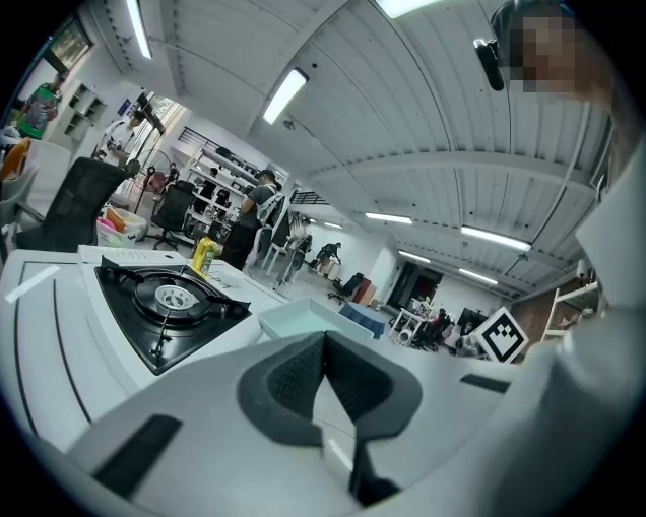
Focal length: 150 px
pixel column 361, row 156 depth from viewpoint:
2.4 meters
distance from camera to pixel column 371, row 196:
3.5 meters
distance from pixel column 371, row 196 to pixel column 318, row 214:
2.3 meters
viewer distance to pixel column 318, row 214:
5.4 meters
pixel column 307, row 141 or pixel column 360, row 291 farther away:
Pixel column 360, row 291
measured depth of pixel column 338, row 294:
5.0 meters
